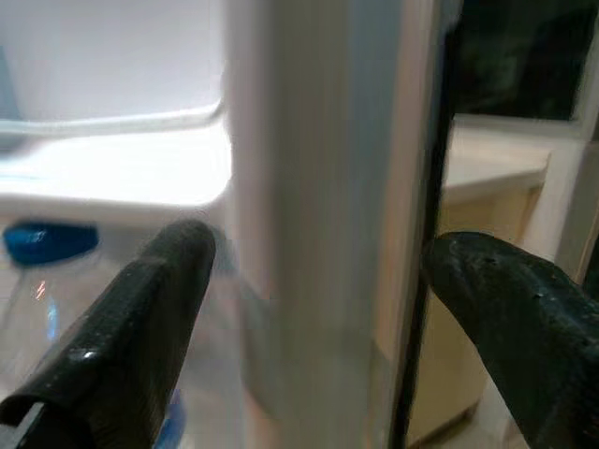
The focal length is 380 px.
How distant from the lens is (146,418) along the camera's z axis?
2.47 inches

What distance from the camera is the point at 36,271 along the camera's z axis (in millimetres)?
134

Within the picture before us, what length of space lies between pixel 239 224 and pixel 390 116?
0.192 feet

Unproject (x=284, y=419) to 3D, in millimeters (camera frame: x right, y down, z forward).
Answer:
(-6, 65, 123)

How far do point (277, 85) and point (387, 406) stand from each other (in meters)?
0.152

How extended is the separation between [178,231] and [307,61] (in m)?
0.053

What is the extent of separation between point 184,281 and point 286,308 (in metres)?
0.039

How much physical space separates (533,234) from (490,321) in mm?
967

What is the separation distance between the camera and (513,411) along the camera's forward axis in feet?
0.236

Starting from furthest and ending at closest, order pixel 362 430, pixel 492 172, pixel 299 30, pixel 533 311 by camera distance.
pixel 492 172
pixel 362 430
pixel 299 30
pixel 533 311

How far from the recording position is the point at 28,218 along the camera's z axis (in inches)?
5.01

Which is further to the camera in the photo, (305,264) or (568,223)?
(568,223)

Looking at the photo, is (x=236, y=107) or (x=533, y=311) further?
(x=236, y=107)

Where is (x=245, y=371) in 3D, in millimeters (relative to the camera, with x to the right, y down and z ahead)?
(-18, 49, 121)

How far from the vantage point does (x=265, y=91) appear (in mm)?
91

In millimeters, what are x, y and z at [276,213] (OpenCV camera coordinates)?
(-7, -2, 101)

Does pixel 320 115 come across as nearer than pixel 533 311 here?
No

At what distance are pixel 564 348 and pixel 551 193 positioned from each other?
3.166 feet

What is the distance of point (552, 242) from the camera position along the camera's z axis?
86.9 centimetres

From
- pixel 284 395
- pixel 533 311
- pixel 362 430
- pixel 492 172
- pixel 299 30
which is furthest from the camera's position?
pixel 492 172

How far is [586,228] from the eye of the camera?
881mm

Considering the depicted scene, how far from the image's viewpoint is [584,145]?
0.809 m

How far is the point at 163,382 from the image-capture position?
6.8cm
